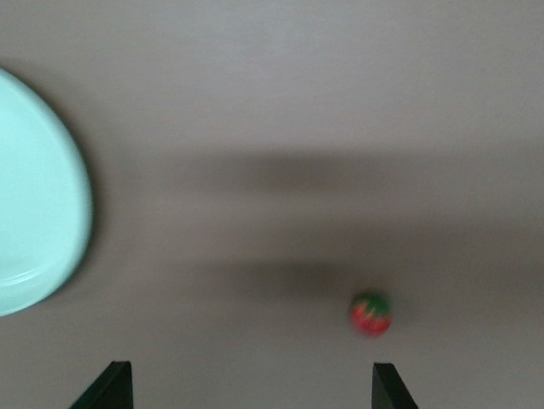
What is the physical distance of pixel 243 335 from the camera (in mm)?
335

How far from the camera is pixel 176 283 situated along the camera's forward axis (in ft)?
1.069

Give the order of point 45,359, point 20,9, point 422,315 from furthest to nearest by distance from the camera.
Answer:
point 45,359 > point 422,315 > point 20,9

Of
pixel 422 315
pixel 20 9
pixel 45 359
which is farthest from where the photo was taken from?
pixel 45 359

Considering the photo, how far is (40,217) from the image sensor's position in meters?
0.311

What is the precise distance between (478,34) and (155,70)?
0.726ft

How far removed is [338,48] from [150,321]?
256 mm

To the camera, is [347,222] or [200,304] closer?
[347,222]

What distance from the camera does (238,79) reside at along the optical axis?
0.286m

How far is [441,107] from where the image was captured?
284 mm

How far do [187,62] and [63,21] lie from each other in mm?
88

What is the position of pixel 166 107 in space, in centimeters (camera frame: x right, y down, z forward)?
(-7.5, -6.9, 29.2)

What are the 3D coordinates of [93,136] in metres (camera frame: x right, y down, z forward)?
(-0.130, -0.049, 0.300)

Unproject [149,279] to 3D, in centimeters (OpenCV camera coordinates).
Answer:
(-9.8, 6.0, 32.6)

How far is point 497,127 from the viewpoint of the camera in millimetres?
286

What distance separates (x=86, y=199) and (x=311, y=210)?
16.5 centimetres

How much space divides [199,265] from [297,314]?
0.088m

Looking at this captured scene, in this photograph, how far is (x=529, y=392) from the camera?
339 mm

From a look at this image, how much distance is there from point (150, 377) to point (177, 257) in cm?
11.6

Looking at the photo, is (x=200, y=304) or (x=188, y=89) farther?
(x=200, y=304)

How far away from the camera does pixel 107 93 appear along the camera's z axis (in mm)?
292

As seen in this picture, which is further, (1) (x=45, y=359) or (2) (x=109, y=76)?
(1) (x=45, y=359)

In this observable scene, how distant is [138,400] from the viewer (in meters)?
0.355
